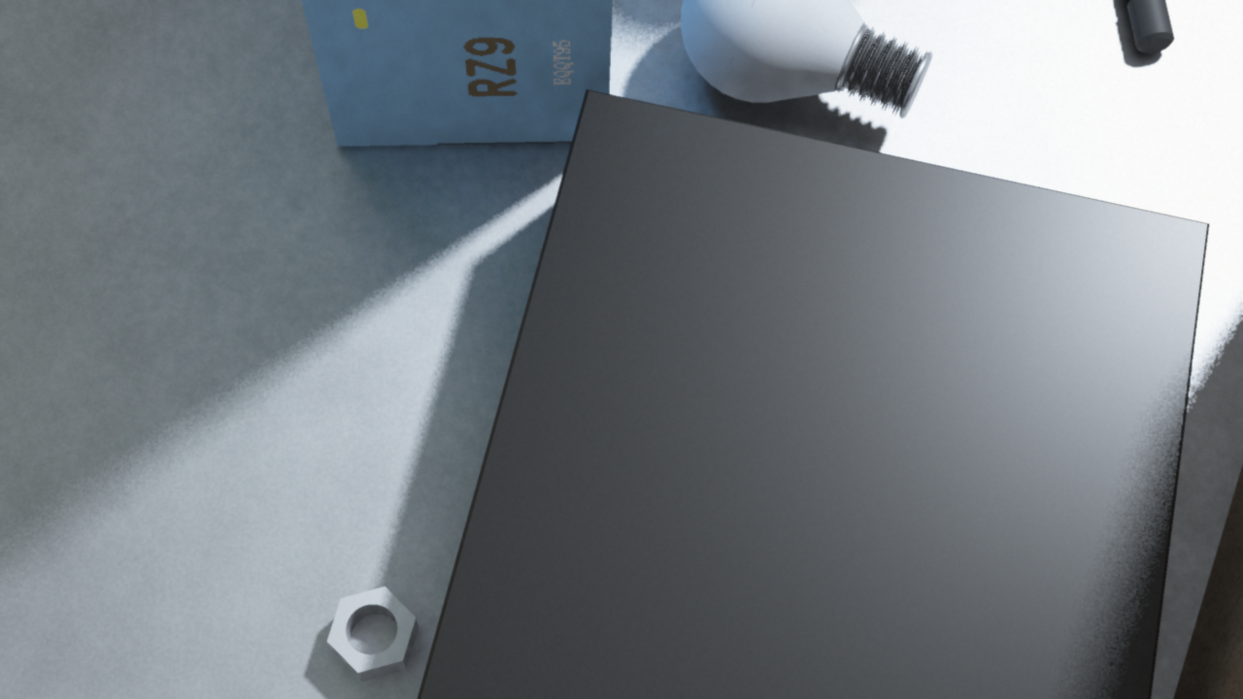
Operator: Tell me how far it is between the surface at (x=37, y=589) and the nut seen at (x=357, y=612). [millimetres]
Robot: 69
Operator: Of the surface at (x=465, y=677) and the bulb seen at (x=798, y=51), which sits deeper in the scene?
Robot: bulb seen at (x=798, y=51)
Operator: Checking: how far is the surface at (x=463, y=581) from the bulb seen at (x=798, y=51)? [millimetres]
Robot: 143
Operator: Let me know the depth of the nut seen at (x=357, y=612). [millimetres]
Robot: 383
